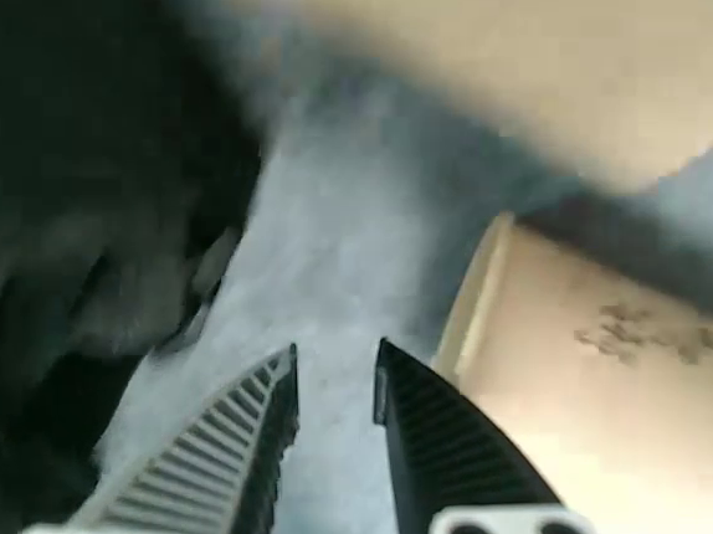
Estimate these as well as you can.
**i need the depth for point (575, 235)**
0.155 m

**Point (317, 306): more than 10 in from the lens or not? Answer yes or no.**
no

